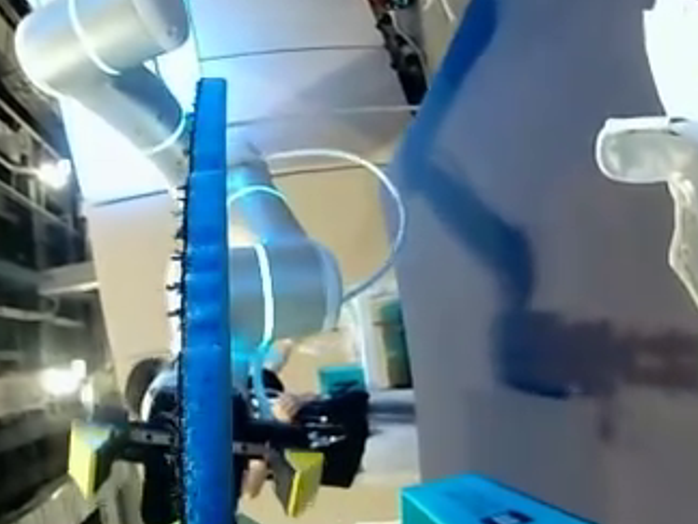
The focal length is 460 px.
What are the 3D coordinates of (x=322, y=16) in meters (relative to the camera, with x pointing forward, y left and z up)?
(2.567, 0.062, 1.536)

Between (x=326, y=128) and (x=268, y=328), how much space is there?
2.08 metres

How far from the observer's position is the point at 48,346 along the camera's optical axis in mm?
5325

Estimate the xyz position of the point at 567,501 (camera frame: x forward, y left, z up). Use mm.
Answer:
(451, -284, -259)

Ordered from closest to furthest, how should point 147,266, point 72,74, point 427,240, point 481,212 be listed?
1. point 72,74
2. point 481,212
3. point 427,240
4. point 147,266

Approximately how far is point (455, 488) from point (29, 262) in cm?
642.0

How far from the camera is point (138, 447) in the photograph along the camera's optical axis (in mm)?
232

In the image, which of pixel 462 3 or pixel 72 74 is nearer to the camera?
pixel 72 74

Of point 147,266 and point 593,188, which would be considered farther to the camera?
point 147,266

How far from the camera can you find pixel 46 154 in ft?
19.12

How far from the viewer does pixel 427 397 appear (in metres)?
0.95

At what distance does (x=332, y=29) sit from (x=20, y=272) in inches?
202.91

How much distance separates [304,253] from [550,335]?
30.9 cm

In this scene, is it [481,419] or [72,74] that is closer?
[72,74]

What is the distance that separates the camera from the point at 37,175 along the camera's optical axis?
18.263ft

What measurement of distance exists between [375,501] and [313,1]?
303.2 cm

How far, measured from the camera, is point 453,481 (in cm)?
68.3

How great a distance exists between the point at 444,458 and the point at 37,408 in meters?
6.09

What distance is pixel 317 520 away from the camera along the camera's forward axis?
7.529 ft

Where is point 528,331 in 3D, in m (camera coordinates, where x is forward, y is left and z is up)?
(0.562, -0.240, -0.078)

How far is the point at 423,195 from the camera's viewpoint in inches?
34.52

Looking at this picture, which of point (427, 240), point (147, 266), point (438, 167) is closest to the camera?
point (438, 167)

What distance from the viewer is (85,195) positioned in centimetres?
194.3
